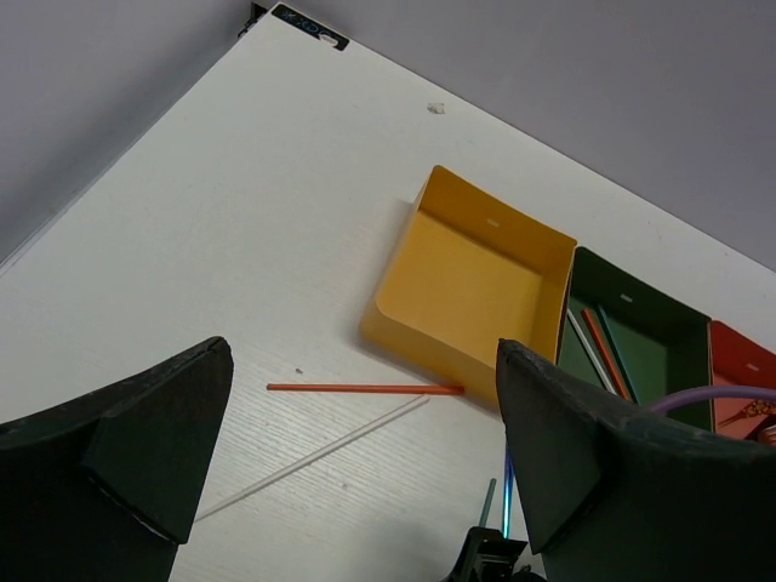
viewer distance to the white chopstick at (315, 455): 396 mm
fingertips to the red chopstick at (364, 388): 294 mm
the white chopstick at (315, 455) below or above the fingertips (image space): below
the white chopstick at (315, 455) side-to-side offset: 48 mm left
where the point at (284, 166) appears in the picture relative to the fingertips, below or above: above
